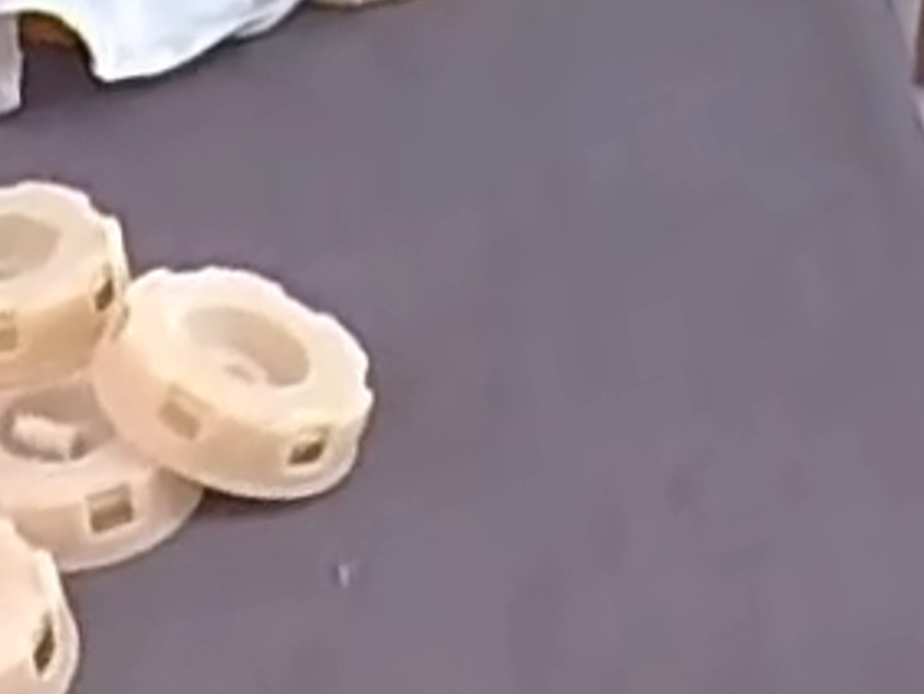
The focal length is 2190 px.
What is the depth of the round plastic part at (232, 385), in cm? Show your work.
Edge pixels: (92, 391), (372, 391)
Real size ≈ 6.9 cm
Apparent size = 372 - 92 = 280 px
Distance from the camera = focal length · real size / apparent size = 2190 · 6.9 / 280 = 54.0 cm
